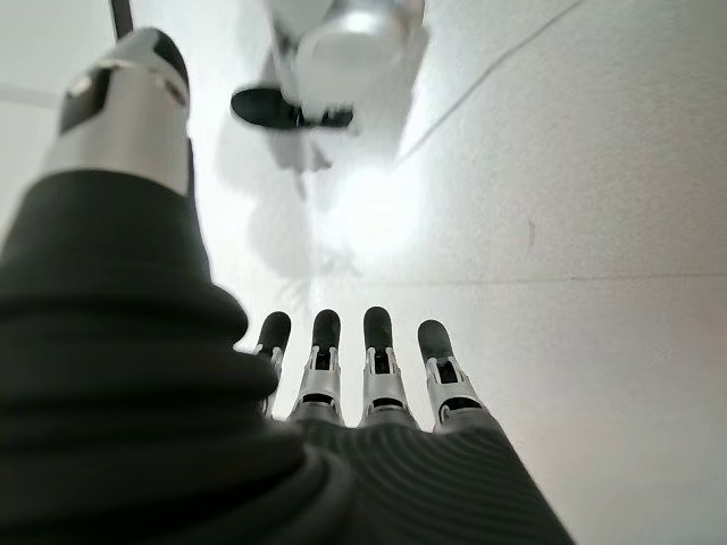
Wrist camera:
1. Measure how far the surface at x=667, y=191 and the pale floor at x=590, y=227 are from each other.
approximately 146 millimetres
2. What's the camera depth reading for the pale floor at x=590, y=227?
approximately 609 millimetres
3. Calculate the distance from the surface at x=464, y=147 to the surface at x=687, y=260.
approximately 493 millimetres
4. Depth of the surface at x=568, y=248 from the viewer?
approximately 620 millimetres
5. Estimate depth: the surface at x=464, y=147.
approximately 574 millimetres
